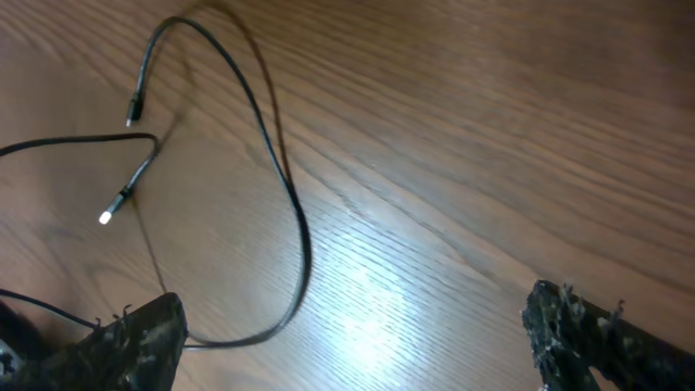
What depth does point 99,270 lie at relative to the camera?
15.63 inches

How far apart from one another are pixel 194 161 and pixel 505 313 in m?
0.269

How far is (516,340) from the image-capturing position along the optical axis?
22.3 centimetres

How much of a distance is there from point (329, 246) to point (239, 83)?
144mm

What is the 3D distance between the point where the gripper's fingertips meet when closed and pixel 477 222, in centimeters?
15.2

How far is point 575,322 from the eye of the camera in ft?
0.245

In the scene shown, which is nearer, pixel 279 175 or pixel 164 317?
pixel 164 317

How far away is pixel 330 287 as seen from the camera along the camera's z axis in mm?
273

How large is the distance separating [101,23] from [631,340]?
42.4 centimetres

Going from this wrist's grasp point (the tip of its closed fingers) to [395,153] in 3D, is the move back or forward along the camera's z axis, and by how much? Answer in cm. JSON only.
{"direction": "forward", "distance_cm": 13.9}

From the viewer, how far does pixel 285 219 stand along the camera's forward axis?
0.915 ft

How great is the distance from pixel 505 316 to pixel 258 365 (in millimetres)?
219

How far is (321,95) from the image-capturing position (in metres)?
0.247

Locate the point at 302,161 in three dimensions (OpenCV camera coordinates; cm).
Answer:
(-3.1, -2.4, 26.4)

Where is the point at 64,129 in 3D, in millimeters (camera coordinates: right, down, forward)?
(-302, -69, 377)

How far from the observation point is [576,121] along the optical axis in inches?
7.46

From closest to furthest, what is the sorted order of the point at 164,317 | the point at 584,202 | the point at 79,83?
the point at 164,317, the point at 584,202, the point at 79,83

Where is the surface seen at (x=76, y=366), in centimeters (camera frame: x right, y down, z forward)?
(-4.7, 3.0, 6.1)

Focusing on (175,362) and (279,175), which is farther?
(279,175)

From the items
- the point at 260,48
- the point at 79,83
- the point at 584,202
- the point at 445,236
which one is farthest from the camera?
the point at 79,83

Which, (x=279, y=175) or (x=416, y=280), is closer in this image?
(x=416, y=280)

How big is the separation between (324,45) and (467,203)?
0.467 ft

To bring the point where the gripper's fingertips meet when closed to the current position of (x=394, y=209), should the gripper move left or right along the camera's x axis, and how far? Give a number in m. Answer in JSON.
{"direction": "right", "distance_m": 0.035}

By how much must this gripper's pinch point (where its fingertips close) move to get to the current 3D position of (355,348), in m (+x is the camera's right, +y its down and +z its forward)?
(0.009, 0.085, 0.179)

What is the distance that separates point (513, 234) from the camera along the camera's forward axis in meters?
0.213

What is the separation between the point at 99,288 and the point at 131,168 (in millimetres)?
164

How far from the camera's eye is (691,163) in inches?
6.82
